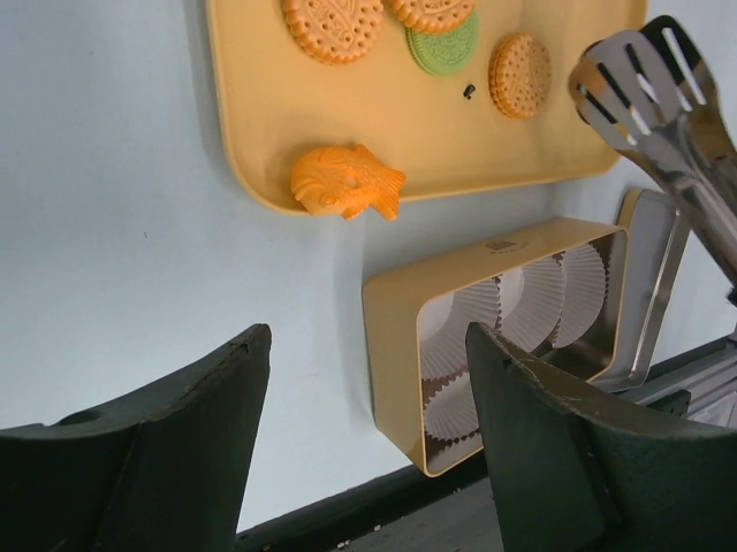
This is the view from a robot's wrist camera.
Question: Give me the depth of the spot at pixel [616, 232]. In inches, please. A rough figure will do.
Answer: about 12 inches

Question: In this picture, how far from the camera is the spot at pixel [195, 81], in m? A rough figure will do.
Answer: about 0.18 meters

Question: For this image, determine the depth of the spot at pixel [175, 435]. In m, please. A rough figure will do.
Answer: about 0.08 meters

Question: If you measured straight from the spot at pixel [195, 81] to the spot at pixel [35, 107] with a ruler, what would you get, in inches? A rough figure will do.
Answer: about 2 inches

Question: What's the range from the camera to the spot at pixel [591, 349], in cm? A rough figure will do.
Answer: about 35 centimeters

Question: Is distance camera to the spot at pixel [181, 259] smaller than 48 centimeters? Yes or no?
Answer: yes

